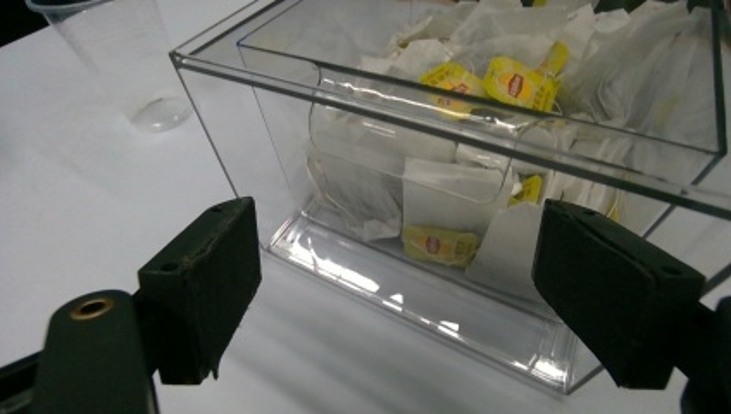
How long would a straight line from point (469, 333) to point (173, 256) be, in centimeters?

13.5 cm

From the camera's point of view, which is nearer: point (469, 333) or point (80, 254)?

point (469, 333)

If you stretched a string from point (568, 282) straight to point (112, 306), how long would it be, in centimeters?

9.1 cm

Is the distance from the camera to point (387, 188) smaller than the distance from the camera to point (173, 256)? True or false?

false

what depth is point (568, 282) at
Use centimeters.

8.4 cm

